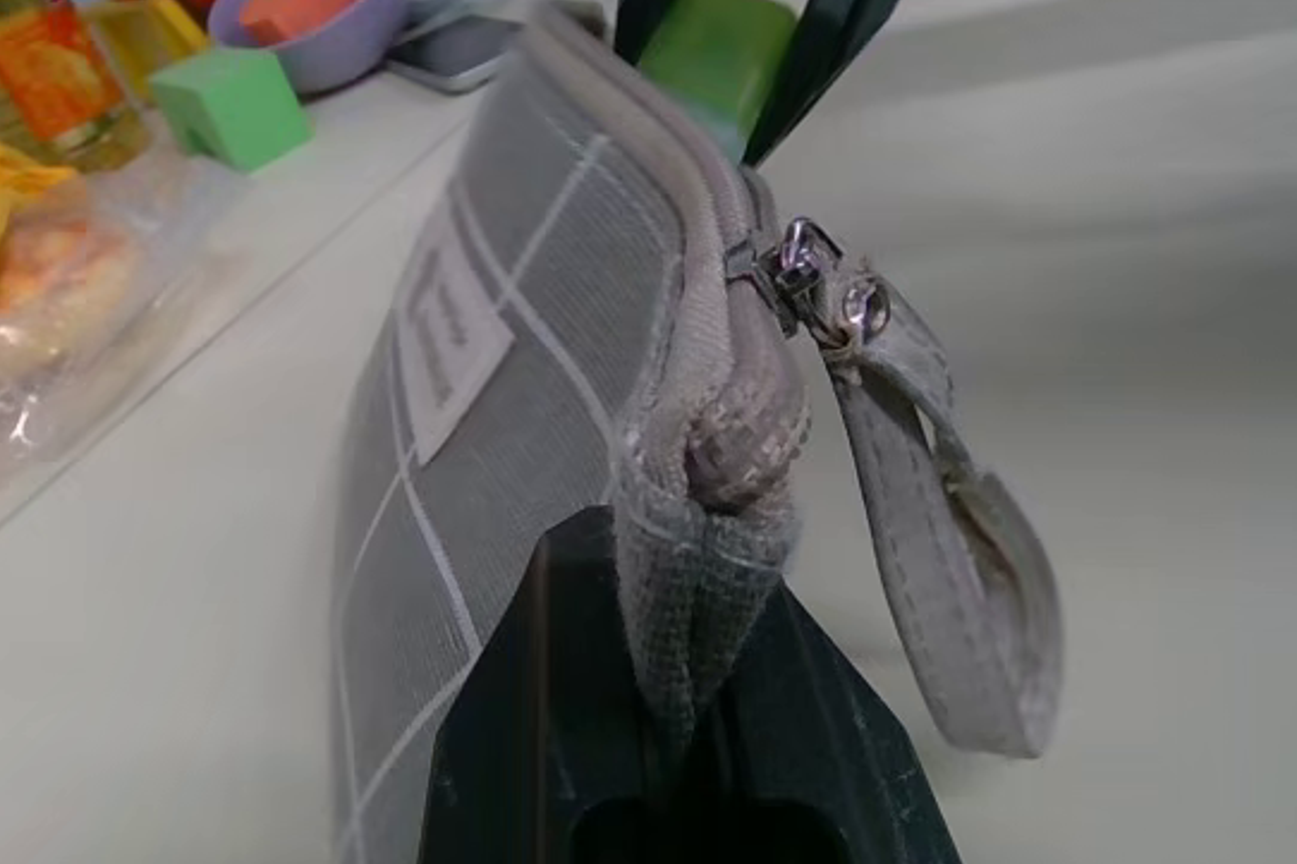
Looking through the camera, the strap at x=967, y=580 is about 108 mm away.
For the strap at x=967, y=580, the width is 16 mm.
